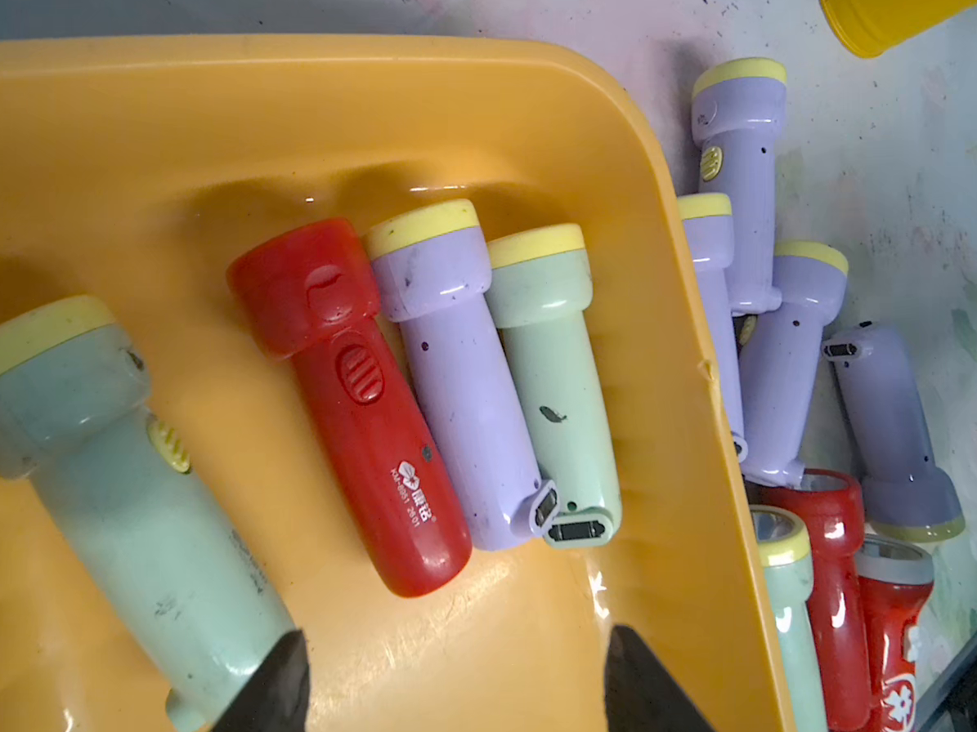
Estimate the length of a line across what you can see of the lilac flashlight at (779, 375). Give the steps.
Actual span ~ 12.2 cm
Opposite edges: (755, 482), (811, 242)
Span in the image = sqrt((811 - 755)**2 + (482 - 242)**2) = 246 px
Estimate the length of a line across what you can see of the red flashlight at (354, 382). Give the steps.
Actual span ~ 11.8 cm
Opposite edges: (281, 236), (452, 577)
Span in the image = sqrt((452 - 281)**2 + (577 - 236)**2) = 381 px
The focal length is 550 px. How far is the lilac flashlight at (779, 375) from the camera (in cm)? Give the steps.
Depth = focal length * actual span / span in the image = 550 * 12.2 / 246 = 27.3 cm
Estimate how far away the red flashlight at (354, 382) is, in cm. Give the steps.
Depth = focal length * actual span / span in the image = 550 * 11.8 / 381 = 17.0 cm
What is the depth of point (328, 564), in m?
0.207
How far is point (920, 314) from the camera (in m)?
0.406
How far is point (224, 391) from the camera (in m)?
0.196
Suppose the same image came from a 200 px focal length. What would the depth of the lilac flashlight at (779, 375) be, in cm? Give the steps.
Depth = focal length * actual span / span in the image = 200 * 12.2 / 246 = 9.9 cm
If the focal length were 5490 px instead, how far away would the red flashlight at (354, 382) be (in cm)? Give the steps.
Depth = focal length * actual span / span in the image = 5490 * 11.8 / 381 = 170.0 cm
